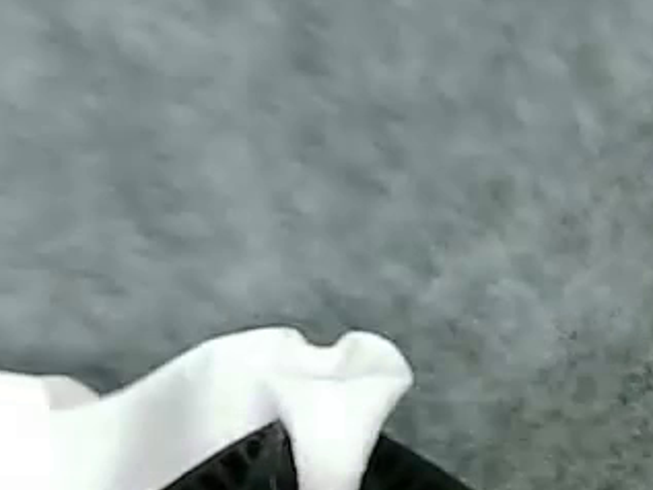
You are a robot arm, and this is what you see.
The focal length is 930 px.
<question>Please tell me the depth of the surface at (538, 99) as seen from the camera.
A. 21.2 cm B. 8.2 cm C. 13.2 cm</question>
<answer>C.</answer>
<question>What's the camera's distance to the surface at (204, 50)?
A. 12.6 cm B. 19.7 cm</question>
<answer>A.</answer>
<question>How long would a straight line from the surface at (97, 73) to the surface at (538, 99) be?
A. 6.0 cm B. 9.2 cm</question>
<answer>A.</answer>
